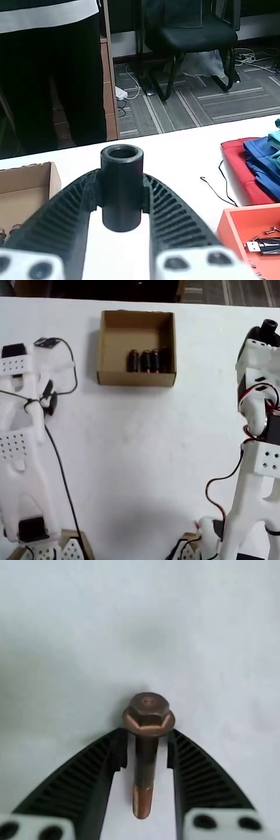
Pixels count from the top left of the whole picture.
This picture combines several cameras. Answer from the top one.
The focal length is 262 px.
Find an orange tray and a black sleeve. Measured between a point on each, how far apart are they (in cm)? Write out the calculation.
Orange tray: pixel (233, 224), depth ≈ 30.0 cm
Black sleeve: pixel (122, 166), depth ≈ 12.6 cm
Offset across the image ≈ 14.6 cm
Depth offset = 30.0 - 12.6 = 17.4 cm
Total distance = √(offset across the image² + depth offset²) = √(14.6² + 17.4²) = 22.7 cm
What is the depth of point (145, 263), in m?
0.322
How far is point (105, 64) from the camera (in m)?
1.120
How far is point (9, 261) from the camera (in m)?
0.073
